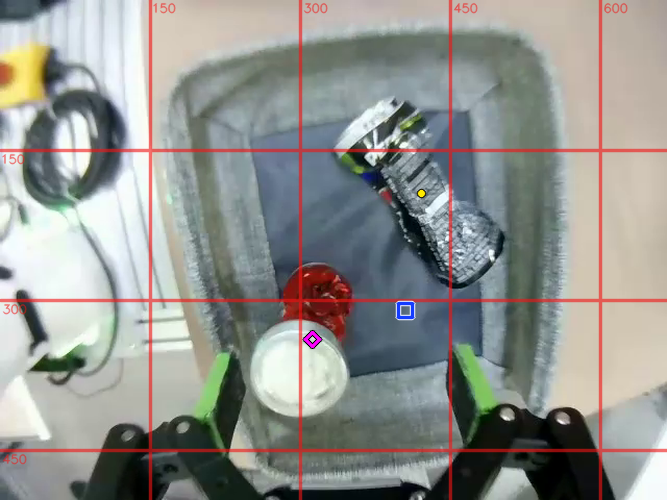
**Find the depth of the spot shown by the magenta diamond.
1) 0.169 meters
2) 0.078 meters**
1) 0.169 meters

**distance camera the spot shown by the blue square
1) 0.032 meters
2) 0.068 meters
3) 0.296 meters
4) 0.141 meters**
3) 0.296 meters

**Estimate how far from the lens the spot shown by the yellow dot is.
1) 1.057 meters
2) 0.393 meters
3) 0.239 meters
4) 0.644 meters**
3) 0.239 meters

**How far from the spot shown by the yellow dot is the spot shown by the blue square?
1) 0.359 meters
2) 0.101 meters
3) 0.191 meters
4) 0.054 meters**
2) 0.101 meters

